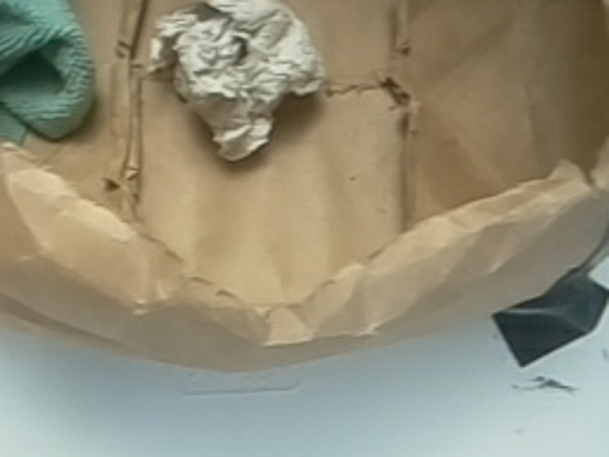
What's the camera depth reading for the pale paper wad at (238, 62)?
29.3 centimeters
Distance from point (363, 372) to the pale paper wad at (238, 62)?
12.7 centimeters
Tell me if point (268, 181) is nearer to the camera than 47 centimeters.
yes
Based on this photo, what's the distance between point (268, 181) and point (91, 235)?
13.8 centimeters
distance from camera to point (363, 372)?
31.5 centimeters
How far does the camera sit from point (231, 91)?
28.9 centimeters
